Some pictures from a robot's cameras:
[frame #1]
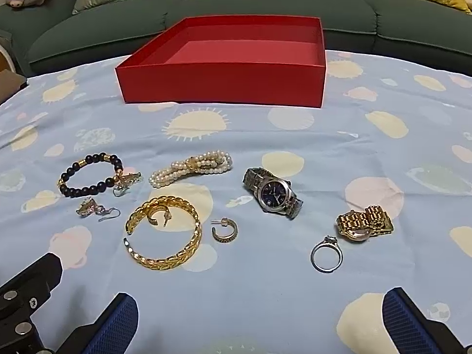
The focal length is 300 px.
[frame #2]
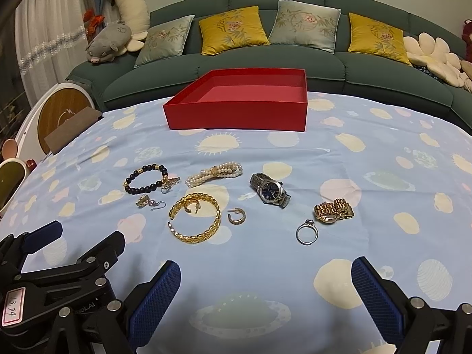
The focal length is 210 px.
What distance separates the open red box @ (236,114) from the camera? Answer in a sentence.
The open red box @ (236,114) is at a depth of 30.3cm.
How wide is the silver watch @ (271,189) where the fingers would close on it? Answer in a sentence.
To grasp the silver watch @ (271,189), the gripper must open about 2.6cm.
